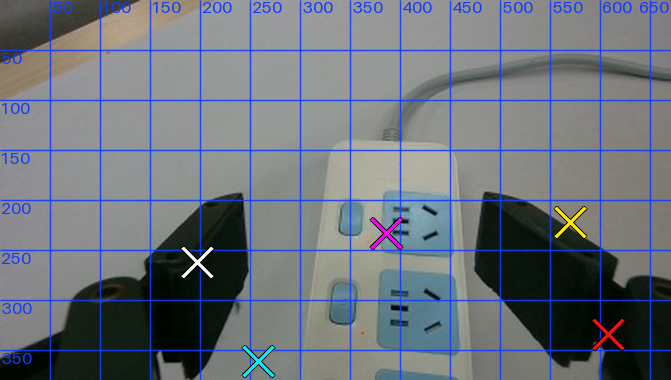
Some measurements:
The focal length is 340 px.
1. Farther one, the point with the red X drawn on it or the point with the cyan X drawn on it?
I'd go with the point with the cyan X drawn on it.
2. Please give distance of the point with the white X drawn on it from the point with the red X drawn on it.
Looks like 8 cm.
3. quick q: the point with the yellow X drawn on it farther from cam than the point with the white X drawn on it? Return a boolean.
True
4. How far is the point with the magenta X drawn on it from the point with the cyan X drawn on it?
About 9 cm.
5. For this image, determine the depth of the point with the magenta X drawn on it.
Its depth is about 17 cm.
